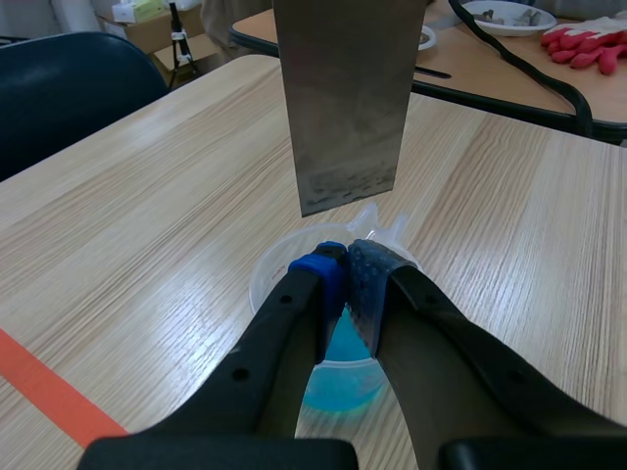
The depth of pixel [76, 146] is 447 millimeters.
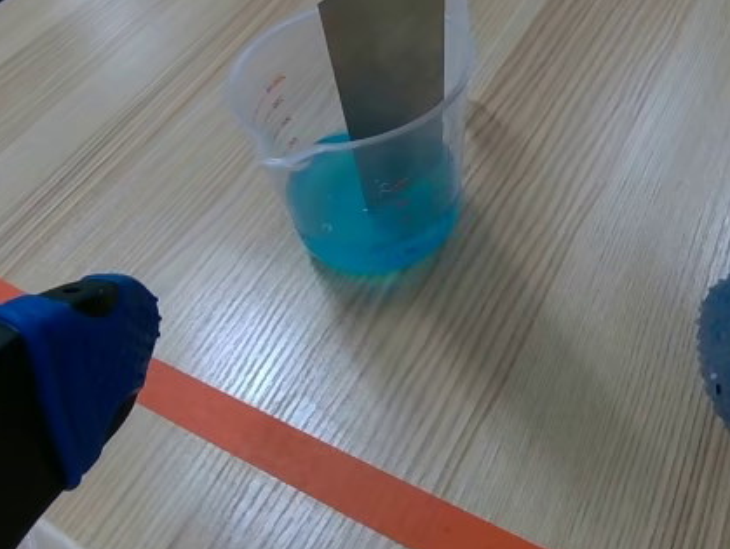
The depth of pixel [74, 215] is 360 millimeters.
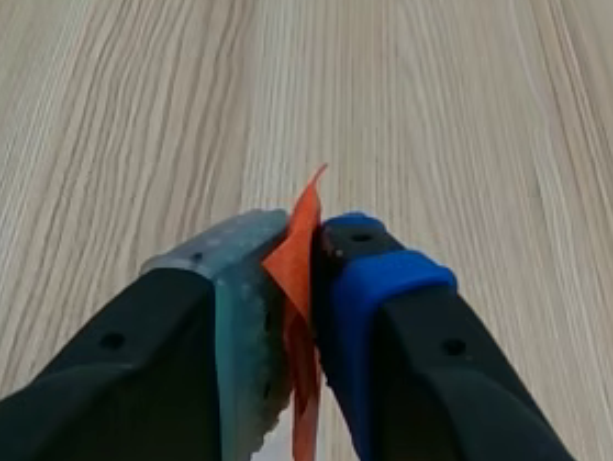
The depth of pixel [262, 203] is 372 millimeters.
